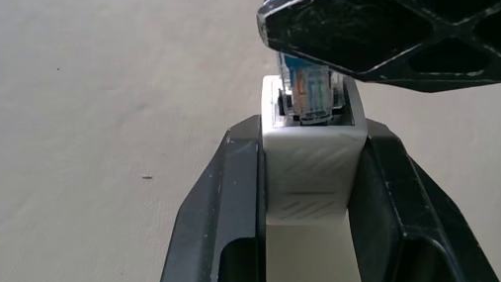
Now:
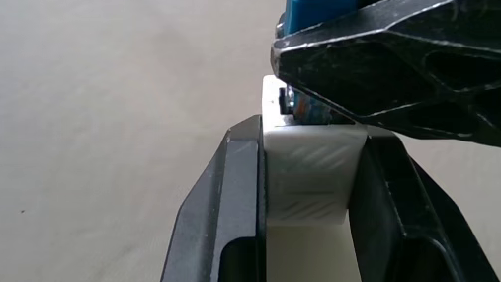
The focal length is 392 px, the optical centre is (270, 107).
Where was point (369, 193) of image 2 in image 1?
on the gripper
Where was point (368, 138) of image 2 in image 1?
on the gripper
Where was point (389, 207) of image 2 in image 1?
on the gripper
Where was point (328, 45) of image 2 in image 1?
moved
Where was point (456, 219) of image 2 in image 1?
on the gripper
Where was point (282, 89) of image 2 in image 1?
on the gripper
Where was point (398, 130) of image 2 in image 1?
on the gripper
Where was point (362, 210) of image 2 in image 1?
on the gripper
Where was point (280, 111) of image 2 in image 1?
on the gripper
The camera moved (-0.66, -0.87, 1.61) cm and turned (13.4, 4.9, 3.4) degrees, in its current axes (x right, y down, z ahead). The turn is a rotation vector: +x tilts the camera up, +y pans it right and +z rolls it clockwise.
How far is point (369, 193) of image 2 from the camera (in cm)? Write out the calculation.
In image 1: it moves with the camera, so can't triangulate
Depth ~ 7.4 cm
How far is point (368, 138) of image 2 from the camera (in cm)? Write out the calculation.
In image 1: it moves with the camera, so can't triangulate
Depth ~ 7.8 cm
